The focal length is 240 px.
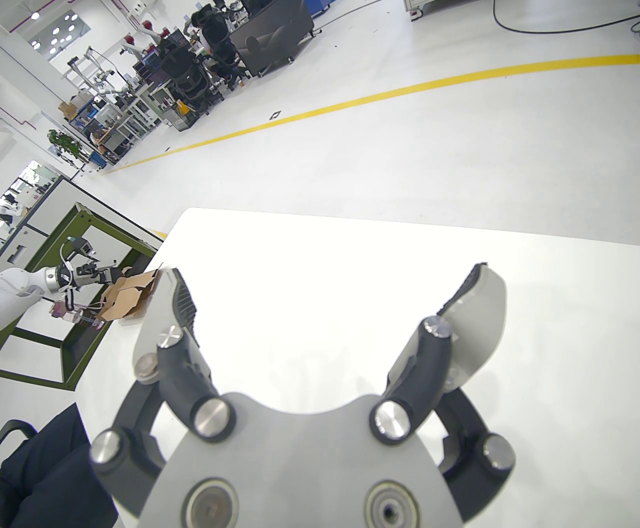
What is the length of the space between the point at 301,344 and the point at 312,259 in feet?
0.442

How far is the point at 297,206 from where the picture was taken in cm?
149.5

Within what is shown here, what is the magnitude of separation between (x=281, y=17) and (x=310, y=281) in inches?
149.85

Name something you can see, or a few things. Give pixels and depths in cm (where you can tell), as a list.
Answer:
- green-framed rack (75, 235)
- distant carton (127, 297): 58.1 cm

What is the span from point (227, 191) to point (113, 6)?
6.708 meters

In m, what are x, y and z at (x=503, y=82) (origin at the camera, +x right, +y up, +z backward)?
(1.073, 0.930, -1.227)

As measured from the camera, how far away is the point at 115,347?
54.1 cm

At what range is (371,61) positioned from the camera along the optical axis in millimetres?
2120

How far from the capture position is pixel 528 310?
223 mm

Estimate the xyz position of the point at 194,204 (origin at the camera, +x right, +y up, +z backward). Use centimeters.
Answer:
(-110.3, 41.3, -219.9)

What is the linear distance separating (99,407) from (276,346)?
17.96 inches

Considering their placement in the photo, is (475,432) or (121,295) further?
(121,295)

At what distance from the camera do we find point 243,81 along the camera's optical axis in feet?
12.313

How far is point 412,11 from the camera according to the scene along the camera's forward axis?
225.7 centimetres

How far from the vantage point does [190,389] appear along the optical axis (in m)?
0.065

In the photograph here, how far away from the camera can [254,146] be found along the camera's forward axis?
2.279m

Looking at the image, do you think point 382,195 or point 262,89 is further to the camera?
point 262,89

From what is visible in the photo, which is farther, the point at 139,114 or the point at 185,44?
the point at 139,114
